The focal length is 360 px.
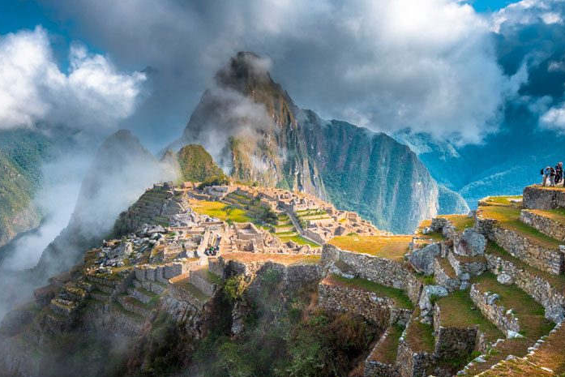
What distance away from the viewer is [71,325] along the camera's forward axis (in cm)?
3628

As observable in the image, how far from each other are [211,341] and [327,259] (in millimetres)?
9821

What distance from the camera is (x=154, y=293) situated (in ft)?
111

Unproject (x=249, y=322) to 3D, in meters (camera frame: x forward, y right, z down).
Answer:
(22.47, -2.13, 8.57)

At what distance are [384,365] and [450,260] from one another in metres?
5.41

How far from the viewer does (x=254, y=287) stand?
78.1 ft

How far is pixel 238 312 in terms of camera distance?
23.3m

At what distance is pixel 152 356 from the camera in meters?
25.9

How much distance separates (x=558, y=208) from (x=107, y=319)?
3655 centimetres

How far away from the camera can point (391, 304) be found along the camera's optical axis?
16.1 meters

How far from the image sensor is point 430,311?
44.4 feet

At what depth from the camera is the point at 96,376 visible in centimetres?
2990

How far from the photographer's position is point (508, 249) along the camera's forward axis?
1391cm

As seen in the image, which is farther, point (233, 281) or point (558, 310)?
point (233, 281)

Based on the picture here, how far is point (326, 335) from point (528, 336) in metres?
9.51

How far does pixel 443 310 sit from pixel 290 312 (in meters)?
9.77

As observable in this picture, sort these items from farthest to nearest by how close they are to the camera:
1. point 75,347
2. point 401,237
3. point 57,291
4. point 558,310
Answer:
point 57,291 → point 75,347 → point 401,237 → point 558,310

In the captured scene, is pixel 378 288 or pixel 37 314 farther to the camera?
pixel 37 314

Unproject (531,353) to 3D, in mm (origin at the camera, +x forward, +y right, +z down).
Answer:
(8111, 5679, 3788)

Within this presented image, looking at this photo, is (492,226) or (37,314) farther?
(37,314)

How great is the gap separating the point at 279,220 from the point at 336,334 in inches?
2308

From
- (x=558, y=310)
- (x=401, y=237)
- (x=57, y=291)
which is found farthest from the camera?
(x=57, y=291)

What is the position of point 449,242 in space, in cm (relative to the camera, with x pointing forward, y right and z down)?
(1661, 769, 253)
